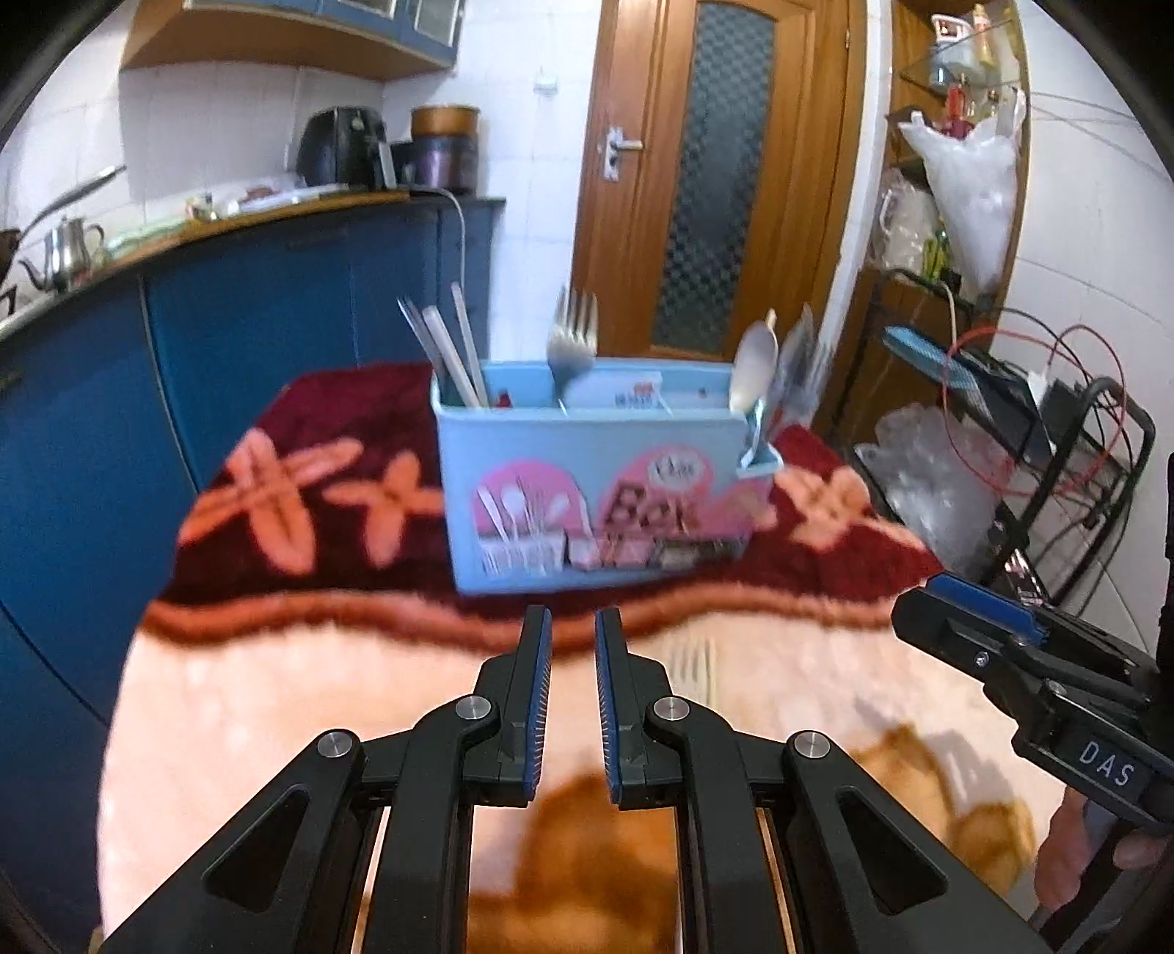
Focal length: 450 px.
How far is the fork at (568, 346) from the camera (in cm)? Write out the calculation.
Physical span ~ 2.6 cm
Edges: (548, 341), (596, 353)
Span in pixels = sqrt((596 - 548)**2 + (353 - 341)**2) = 49 px
Depth = focal length * physical span / span in pixels = 450 * 2.6 / 49 = 23.9 cm
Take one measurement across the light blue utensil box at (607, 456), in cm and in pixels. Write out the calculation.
Physical span ~ 12.5 cm
Edges: (601, 359), (617, 584)
Span in pixels = sqrt((617 - 601)**2 + (584 - 359)**2) = 226 px
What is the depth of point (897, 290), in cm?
84.9
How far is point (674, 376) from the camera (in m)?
0.256
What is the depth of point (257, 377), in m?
0.597
